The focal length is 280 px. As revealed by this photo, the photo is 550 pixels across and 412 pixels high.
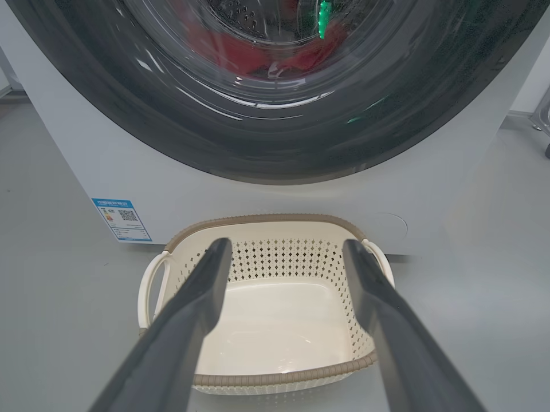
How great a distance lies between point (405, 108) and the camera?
10.83 inches

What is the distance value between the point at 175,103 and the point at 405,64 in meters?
0.244

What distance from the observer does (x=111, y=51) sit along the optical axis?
294 mm

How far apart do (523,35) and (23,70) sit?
1.674 ft

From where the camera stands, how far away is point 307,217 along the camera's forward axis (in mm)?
424

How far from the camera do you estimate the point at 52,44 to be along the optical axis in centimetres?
28.0

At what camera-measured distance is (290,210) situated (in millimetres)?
443

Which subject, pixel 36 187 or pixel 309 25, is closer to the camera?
pixel 309 25

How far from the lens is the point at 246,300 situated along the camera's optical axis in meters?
0.466

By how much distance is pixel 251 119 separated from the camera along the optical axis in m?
0.329

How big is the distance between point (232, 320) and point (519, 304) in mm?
513

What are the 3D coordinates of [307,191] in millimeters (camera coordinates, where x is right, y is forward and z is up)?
(50, 414, 21)

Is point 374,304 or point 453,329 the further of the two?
point 453,329

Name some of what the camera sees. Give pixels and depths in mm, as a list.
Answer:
- basket (275, 379): 269 mm
- white washing machine (211, 189): 426 mm
- blue label (121, 219): 492 mm
- washing machine door (281, 154): 332 mm
- wheeled stand leg (548, 127): 843 mm

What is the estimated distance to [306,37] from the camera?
331 mm

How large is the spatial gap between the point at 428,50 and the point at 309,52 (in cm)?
13.7

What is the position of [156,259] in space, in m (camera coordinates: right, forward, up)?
(-0.141, 0.340, -0.065)

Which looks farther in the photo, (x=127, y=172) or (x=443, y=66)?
(x=127, y=172)
